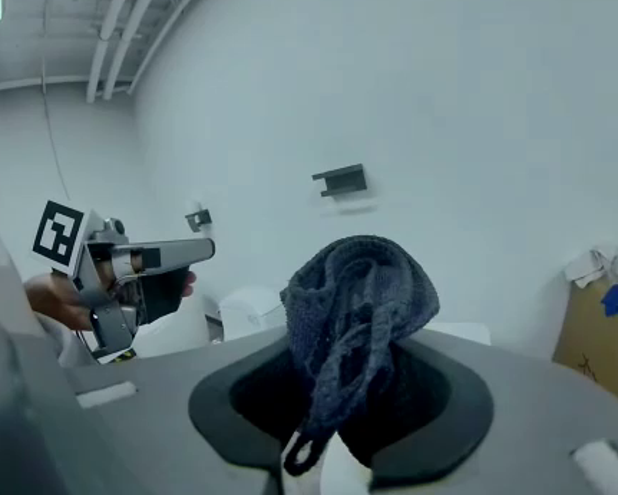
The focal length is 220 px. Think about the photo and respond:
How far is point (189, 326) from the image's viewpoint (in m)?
1.614

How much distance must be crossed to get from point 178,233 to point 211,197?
2.551 feet

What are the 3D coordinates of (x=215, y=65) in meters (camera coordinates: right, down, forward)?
(-0.592, -1.031, 0.975)

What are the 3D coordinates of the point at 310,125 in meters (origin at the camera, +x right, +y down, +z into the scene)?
(-0.006, -0.498, 0.802)

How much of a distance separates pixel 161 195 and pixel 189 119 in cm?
98.5

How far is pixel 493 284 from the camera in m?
0.616

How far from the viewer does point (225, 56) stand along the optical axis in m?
0.913

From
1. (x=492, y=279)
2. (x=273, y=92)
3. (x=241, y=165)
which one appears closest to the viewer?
(x=492, y=279)

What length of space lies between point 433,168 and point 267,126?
763mm

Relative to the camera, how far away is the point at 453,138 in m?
0.529

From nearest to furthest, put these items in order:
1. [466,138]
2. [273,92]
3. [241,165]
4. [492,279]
[466,138]
[492,279]
[273,92]
[241,165]

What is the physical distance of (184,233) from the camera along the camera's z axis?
1806 mm

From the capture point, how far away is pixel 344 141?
0.747 meters

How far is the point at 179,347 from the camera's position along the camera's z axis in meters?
1.542

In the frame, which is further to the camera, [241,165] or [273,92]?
[241,165]

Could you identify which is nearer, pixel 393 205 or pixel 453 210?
pixel 453 210

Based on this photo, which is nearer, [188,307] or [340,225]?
[340,225]

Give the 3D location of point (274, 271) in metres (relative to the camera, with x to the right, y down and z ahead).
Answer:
(-0.199, 0.142, 1.269)

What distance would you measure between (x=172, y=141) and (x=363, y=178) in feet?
5.258

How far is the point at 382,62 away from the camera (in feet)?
1.802

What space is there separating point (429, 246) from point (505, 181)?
1.132ft

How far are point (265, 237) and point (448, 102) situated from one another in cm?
105.0

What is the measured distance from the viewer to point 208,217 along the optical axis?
1.481 meters
